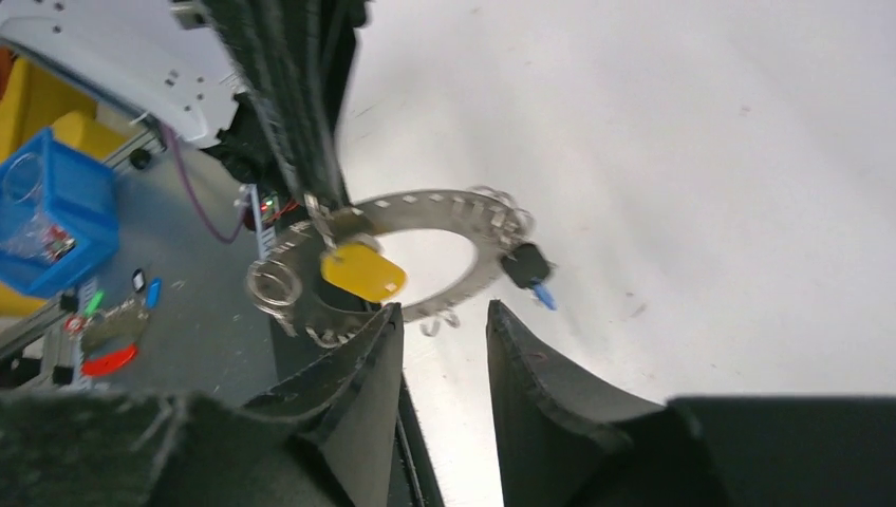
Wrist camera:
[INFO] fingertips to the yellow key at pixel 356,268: 5.7 cm
